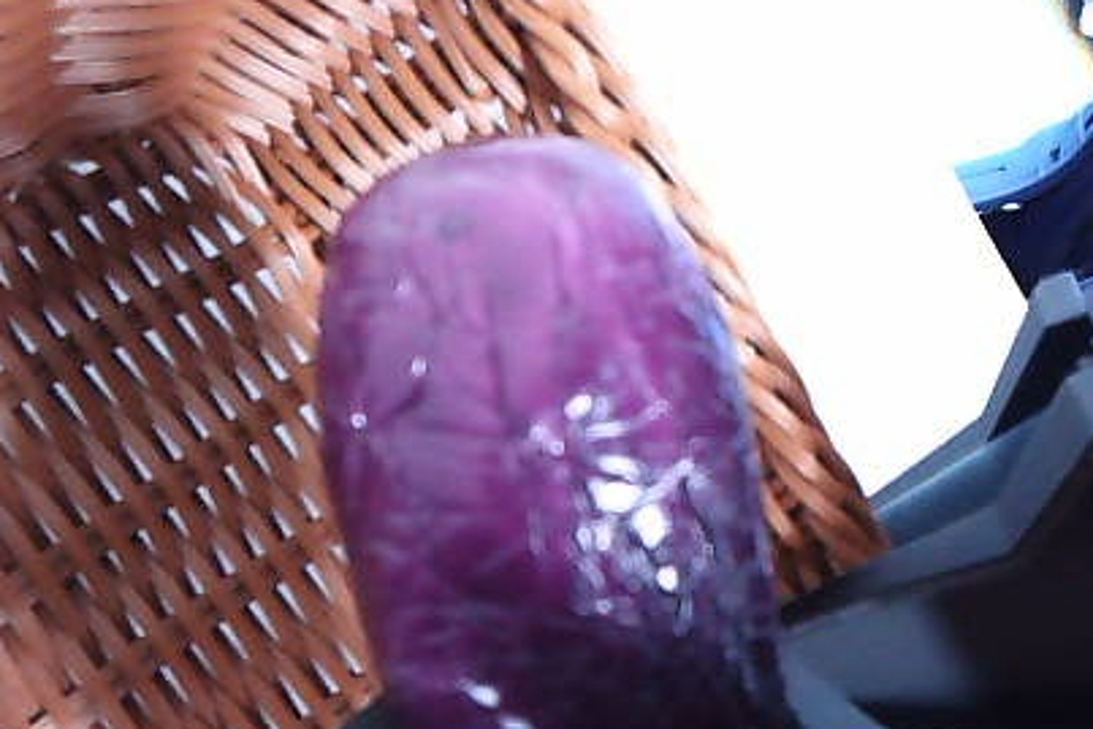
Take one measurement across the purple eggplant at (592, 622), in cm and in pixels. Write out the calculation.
Real span ≈ 2.9 cm
Opposite edges: (378, 658), (774, 592)
Apparent span = sqrt((774 - 378)^2 + (658 - 592)^2) = 401 px
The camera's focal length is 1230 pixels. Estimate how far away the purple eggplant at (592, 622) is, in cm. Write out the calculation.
Depth = focal length * real span / apparent span = 1230 * 2.9 / 401 = 8.9 cm
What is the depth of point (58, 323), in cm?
22.2
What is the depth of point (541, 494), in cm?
8.2
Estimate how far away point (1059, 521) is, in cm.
16.2
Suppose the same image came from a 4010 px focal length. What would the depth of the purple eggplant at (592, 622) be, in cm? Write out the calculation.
Depth = focal length * real span / apparent span = 4010 * 2.9 / 401 = 29.0 cm
